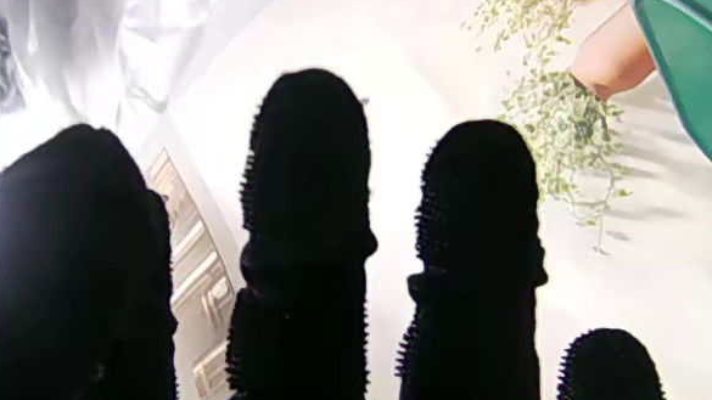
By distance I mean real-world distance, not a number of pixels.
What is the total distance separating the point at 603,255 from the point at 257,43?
26.46 inches

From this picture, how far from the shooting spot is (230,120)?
1.09 m

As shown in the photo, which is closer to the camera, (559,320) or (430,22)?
(559,320)

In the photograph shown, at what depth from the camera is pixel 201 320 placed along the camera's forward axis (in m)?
0.96

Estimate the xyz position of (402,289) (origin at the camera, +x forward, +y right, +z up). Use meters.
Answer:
(0.790, 0.051, -0.106)

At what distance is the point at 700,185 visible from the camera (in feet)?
2.11

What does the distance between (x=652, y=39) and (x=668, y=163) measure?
34.1cm

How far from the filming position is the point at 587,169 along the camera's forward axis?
2.335ft

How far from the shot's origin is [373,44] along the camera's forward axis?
95.3cm

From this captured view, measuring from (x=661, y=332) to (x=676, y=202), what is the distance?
0.12 meters

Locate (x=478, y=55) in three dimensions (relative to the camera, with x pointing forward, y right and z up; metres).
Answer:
(0.835, 0.139, 0.169)

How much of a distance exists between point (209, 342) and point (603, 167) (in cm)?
56.1

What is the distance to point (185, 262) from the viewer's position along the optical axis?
103.0cm

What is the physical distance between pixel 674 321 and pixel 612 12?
1.051ft

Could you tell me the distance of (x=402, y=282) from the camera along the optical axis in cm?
79.3

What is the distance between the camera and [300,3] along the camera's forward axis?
1.09 m

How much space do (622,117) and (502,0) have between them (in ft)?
0.75

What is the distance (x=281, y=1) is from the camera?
1125mm

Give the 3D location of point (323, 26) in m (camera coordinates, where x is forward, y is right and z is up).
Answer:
(1.034, -0.055, 0.261)

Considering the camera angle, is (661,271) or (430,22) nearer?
(661,271)
